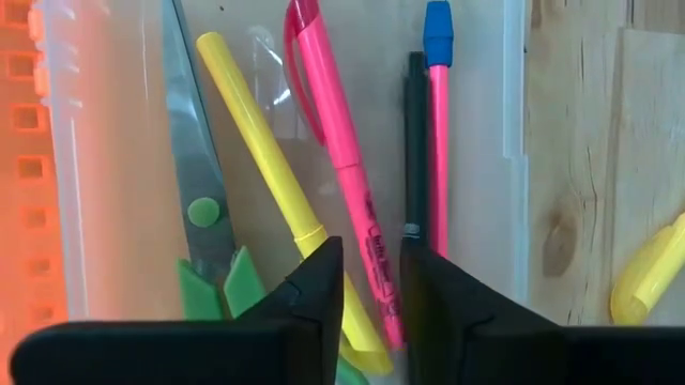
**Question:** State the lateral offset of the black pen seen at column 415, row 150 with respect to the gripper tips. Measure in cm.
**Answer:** right: 1.7

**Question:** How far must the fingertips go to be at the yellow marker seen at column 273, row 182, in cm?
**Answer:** 4.3

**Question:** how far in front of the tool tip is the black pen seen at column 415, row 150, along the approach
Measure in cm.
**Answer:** 3.3

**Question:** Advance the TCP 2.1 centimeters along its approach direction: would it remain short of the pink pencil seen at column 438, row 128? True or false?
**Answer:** true

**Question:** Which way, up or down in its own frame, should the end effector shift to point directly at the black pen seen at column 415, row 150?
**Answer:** up

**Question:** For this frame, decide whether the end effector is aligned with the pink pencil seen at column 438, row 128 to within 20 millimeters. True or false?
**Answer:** false

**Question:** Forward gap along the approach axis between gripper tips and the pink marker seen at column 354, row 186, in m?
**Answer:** 0.024

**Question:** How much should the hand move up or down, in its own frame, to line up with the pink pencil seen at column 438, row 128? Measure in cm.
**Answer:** up: 3.4

